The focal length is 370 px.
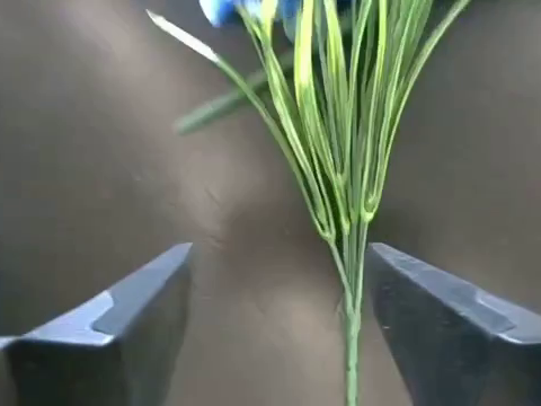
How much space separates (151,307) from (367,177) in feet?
0.40

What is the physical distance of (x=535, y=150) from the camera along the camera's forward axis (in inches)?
6.83

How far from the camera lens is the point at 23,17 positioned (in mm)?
209

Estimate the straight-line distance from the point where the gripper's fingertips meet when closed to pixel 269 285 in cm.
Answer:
8.7

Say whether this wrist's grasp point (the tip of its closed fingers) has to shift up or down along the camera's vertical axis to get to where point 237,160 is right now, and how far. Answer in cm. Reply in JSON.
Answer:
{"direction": "up", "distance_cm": 4.0}

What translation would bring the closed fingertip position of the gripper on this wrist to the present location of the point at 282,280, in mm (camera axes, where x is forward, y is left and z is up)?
(82, -1, -23)

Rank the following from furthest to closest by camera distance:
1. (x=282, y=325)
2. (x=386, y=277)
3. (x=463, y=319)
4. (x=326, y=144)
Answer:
(x=282, y=325) → (x=326, y=144) → (x=386, y=277) → (x=463, y=319)

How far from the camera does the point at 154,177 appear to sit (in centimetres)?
20.1

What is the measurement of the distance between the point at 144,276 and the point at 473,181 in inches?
6.30

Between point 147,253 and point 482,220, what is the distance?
0.17 m

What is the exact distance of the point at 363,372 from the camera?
18.7cm

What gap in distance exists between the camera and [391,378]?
185mm

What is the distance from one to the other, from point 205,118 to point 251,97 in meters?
0.03

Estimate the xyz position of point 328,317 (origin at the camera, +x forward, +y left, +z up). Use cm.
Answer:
(18.9, -2.9, -5.8)

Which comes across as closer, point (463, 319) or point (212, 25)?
point (463, 319)

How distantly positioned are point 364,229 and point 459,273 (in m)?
0.05

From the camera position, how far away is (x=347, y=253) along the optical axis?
17.0 cm

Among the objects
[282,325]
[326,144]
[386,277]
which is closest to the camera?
[386,277]

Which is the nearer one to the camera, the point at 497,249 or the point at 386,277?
the point at 386,277

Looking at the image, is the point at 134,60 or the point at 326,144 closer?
the point at 326,144

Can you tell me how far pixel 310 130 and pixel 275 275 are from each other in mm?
78

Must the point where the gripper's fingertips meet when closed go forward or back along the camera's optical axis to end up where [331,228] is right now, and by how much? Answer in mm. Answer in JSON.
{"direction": "forward", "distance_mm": 63}

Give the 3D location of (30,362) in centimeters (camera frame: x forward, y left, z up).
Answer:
(3.8, 2.6, -1.7)

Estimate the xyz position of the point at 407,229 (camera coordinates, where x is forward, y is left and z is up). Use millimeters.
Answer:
(182, -67, -13)

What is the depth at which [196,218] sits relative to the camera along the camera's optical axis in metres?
0.20

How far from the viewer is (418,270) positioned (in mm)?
86

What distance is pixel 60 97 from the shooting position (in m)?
0.21
